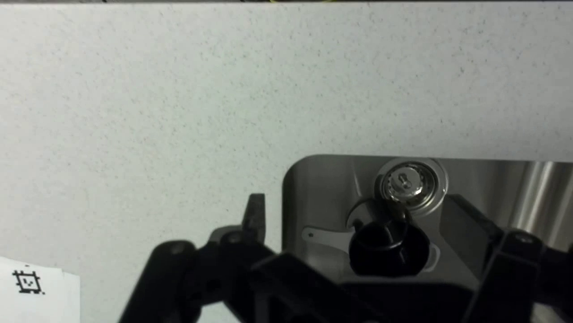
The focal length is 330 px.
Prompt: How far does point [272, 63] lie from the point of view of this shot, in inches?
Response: 13.0 inches.

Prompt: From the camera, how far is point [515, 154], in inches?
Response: 13.4 inches.

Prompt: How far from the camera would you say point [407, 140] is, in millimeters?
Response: 344 millimeters.

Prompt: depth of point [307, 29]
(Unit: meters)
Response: 0.315 meters.

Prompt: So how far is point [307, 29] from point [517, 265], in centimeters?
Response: 27.6 centimeters.

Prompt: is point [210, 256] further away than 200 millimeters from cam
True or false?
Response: False.

